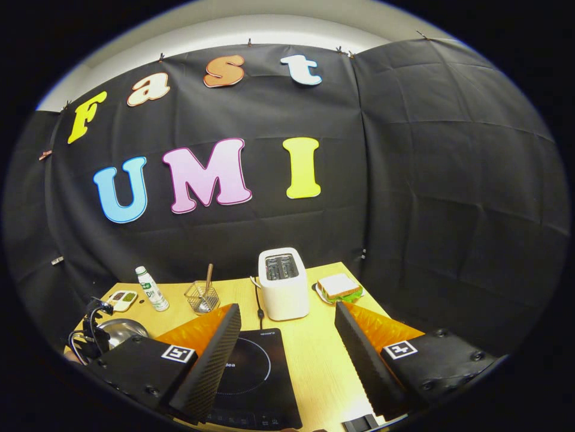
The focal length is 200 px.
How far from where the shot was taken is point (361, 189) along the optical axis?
1.011 metres

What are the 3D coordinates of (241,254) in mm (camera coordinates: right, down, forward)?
(-223, 209, 886)

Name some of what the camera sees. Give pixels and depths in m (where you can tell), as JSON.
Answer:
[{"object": "cooktop", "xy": [251, 372]}, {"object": "sandwich", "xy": [339, 288], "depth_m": 0.536}, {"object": "pot", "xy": [123, 329]}, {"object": "toaster", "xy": [283, 283], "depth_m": 0.448}]

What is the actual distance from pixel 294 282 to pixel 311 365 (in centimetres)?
24.7

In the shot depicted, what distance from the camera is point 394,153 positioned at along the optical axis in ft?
2.701

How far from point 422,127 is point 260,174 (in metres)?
0.826

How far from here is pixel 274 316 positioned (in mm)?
475

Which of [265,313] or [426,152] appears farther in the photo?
[426,152]

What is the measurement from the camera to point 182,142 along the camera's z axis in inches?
27.96

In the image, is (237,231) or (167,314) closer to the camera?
(167,314)

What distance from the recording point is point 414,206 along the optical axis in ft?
2.527

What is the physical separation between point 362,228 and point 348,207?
0.180 m

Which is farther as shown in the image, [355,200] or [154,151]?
[355,200]

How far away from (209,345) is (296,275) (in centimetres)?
42.2

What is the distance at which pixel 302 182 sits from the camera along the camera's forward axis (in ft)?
2.970

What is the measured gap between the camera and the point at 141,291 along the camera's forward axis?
25.07 inches

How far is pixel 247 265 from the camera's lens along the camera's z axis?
902 millimetres

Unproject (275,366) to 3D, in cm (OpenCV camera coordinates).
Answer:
(-2.4, 35.5, 28.0)
